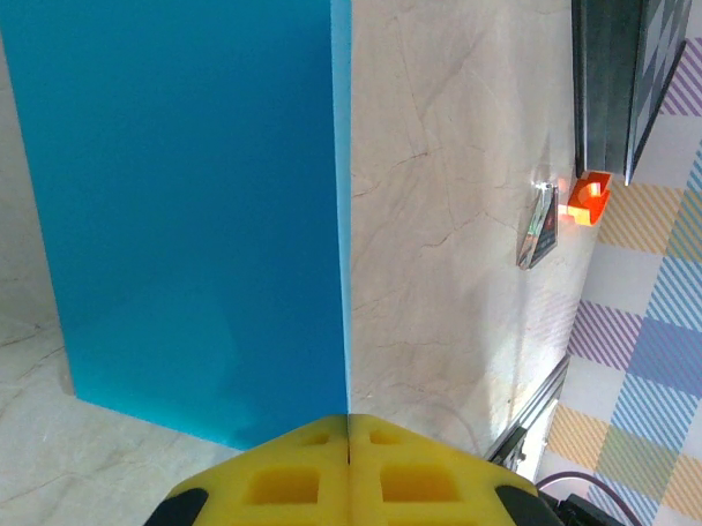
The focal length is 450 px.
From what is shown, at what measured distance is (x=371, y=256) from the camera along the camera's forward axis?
187mm

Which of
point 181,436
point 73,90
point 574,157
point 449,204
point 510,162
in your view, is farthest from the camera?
point 574,157

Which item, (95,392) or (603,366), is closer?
(95,392)

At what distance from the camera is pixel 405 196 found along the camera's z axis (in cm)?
19.6

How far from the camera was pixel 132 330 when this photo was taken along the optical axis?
0.324 ft

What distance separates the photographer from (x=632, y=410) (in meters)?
0.653

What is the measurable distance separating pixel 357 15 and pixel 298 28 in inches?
3.32

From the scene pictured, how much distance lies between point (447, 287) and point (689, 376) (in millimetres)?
543

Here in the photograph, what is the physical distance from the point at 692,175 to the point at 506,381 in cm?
38.1

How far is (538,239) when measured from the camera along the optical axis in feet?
1.140

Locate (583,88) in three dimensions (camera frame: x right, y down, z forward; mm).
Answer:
(175, -132, 343)

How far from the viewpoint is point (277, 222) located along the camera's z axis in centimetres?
8.5

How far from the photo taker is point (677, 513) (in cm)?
64.4

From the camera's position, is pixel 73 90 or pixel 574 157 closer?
pixel 73 90

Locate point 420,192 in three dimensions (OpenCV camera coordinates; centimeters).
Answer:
(3.1, -3.2, 20.5)

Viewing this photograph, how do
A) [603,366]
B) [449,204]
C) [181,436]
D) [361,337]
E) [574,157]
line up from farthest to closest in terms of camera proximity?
[603,366]
[574,157]
[449,204]
[361,337]
[181,436]

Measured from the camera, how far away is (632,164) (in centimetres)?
38.5

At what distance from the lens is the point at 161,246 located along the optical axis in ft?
0.297

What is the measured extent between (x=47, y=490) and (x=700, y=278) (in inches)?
27.49

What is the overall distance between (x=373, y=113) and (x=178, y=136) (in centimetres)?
9.6

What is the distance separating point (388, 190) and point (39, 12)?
0.422 feet

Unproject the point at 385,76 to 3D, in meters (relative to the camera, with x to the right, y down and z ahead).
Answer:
(0.012, -0.067, 0.163)
